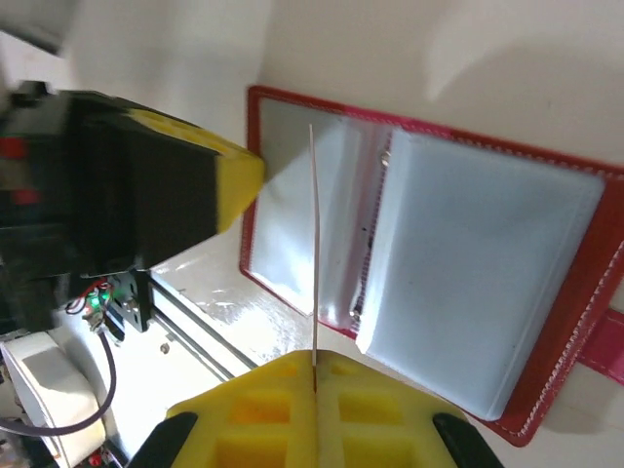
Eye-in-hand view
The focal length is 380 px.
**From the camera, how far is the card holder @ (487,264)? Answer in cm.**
12.4 cm

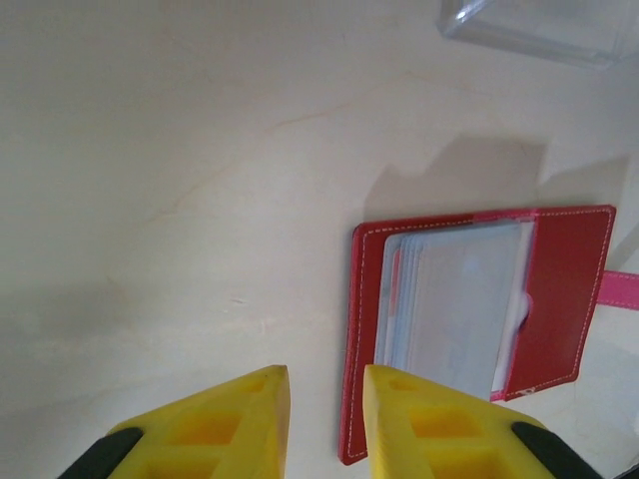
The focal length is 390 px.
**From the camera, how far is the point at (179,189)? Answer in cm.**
11.0 cm

